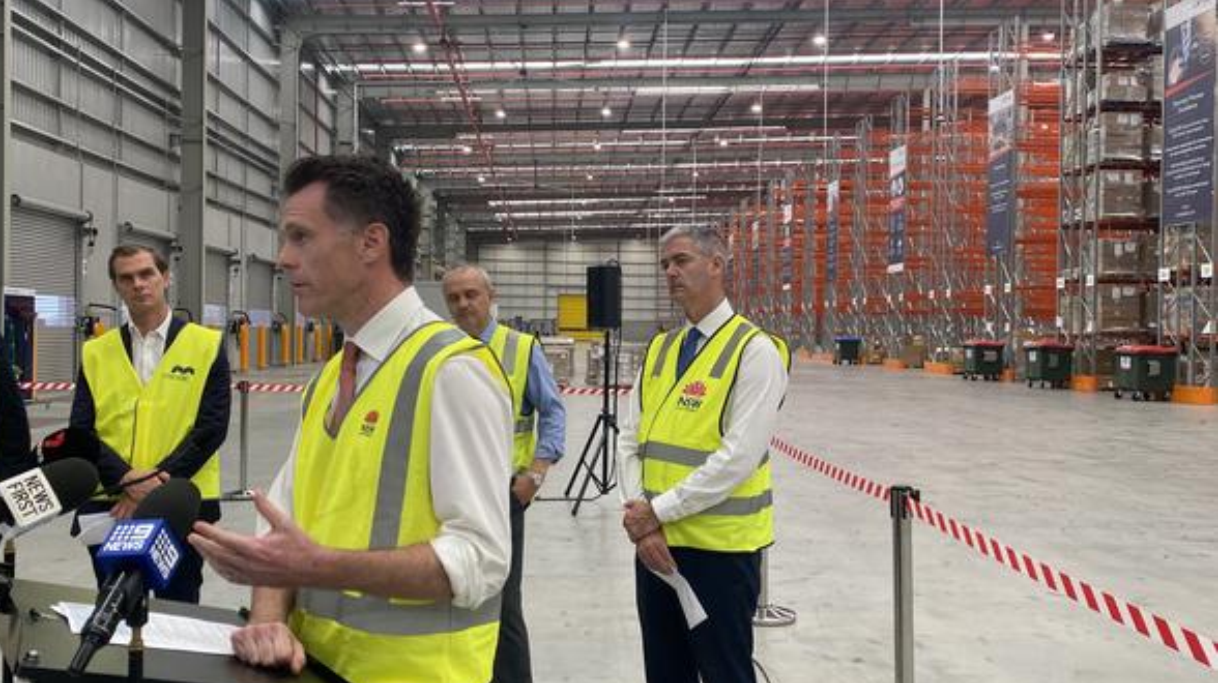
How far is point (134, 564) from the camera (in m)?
1.315
